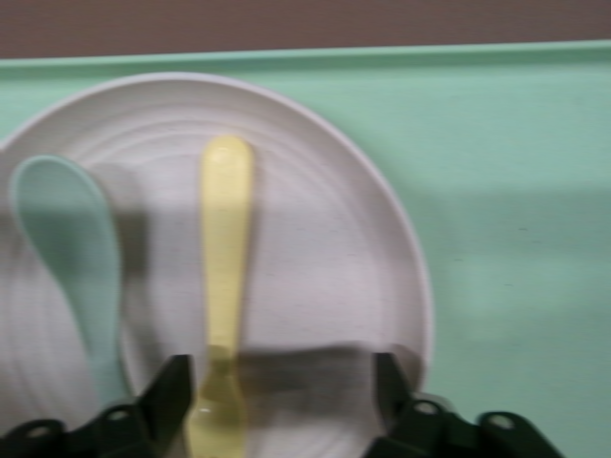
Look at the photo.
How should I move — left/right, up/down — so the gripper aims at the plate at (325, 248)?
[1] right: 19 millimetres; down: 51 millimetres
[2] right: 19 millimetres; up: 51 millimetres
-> [2]
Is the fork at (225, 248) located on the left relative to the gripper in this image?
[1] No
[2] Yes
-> [2]
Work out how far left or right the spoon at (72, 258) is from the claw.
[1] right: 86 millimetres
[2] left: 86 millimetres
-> [2]
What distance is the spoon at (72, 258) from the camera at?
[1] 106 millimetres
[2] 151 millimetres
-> [2]
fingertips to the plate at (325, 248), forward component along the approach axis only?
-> 7 millimetres.
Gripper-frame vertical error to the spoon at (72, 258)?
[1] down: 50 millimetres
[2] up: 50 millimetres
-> [2]
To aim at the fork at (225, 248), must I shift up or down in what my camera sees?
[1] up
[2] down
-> [1]
